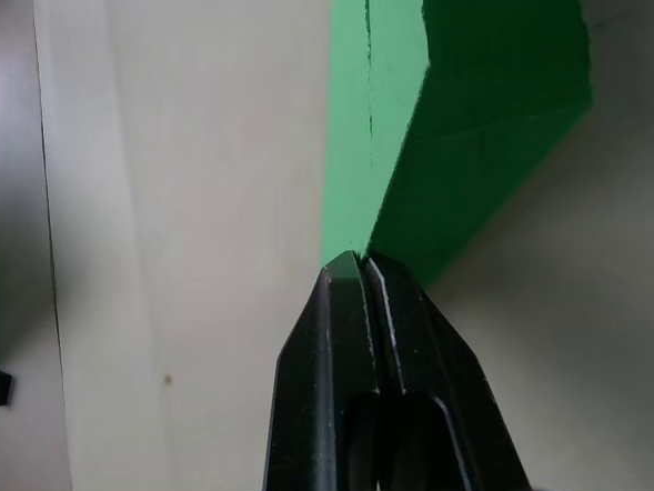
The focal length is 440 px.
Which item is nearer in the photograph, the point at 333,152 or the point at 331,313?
the point at 331,313

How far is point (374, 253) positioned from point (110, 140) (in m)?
0.16

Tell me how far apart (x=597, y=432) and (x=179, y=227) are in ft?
0.46

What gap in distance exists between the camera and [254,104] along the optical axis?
6.05 inches

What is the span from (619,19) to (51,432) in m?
0.24

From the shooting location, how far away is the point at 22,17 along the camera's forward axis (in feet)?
0.86

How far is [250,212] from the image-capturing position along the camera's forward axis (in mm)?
145

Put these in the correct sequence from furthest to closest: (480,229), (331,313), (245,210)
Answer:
(245,210) → (480,229) → (331,313)

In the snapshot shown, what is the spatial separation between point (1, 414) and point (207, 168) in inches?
6.08

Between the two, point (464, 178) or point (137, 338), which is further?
point (137, 338)

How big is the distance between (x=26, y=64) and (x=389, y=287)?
0.914 feet

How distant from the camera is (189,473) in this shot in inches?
5.45

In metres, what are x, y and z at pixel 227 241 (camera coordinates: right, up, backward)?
(-0.034, 0.001, -0.148)

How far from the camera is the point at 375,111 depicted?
8.4 cm

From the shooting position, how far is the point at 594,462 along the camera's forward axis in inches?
3.43

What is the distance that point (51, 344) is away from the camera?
19.0 cm

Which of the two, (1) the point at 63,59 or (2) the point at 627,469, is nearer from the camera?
(2) the point at 627,469

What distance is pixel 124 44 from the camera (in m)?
0.20

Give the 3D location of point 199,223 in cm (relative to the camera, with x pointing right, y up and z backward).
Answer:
(-4.6, 0.8, -15.6)

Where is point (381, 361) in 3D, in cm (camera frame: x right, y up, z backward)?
(0.8, -1.7, -6.4)

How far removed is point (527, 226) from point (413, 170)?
0.04 metres

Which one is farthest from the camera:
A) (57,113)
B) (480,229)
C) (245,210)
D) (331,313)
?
(57,113)

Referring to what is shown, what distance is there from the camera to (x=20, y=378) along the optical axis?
0.20m
